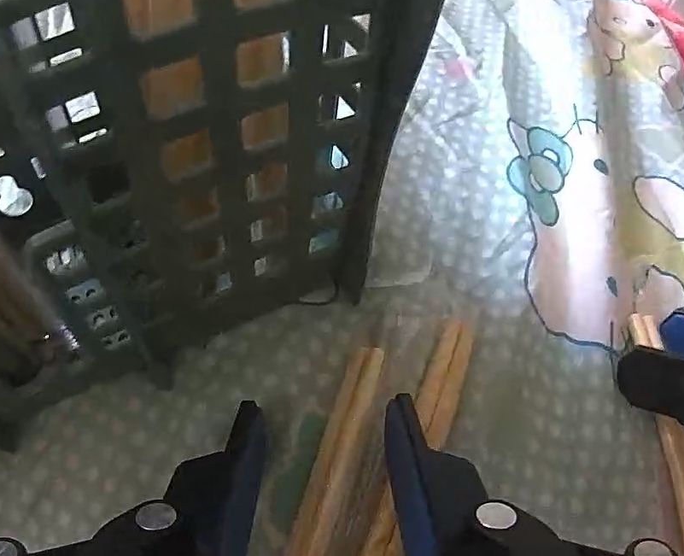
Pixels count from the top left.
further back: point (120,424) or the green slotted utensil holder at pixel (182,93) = Point (120,424)
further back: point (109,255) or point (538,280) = Point (538,280)
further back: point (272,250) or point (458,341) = Point (458,341)
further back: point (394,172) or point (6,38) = Point (394,172)
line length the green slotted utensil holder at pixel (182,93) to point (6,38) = 29 mm
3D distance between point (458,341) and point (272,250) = 57 mm
